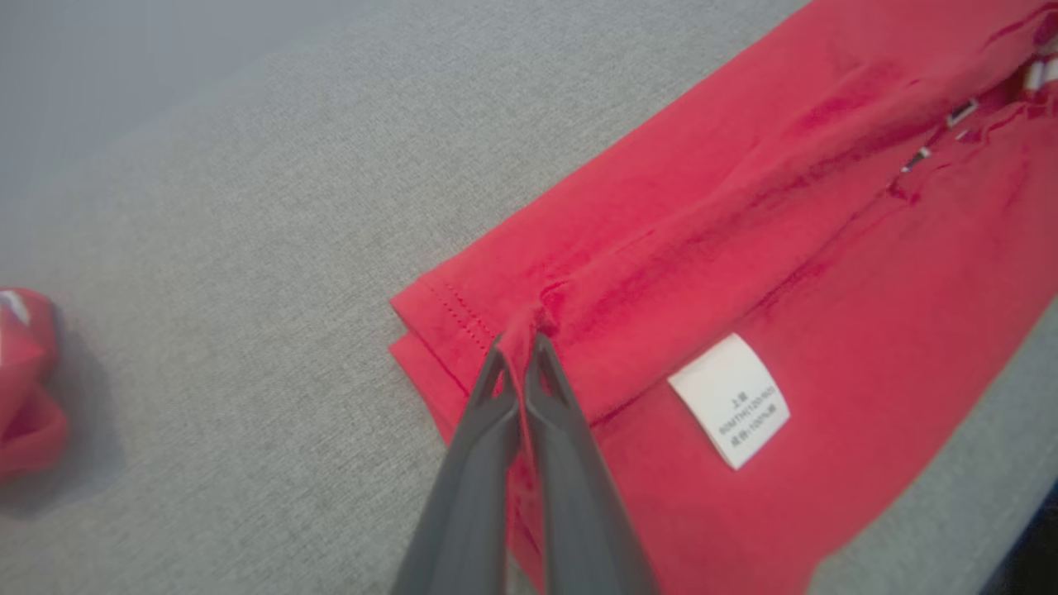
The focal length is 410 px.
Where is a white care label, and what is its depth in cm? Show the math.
Pixel: (731, 402)
Edges: (703, 354), (766, 443)
Apparent size = √((766 − 703)² + (443 − 354)²) = 109 px
Real size ≈ 3.0 cm
Distance from the camera = focal length × real size ÷ apparent size = 410 × 3.0 ÷ 109 = 11.3 cm
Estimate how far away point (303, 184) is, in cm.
18.9
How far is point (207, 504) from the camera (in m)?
0.126
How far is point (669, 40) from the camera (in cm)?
20.9
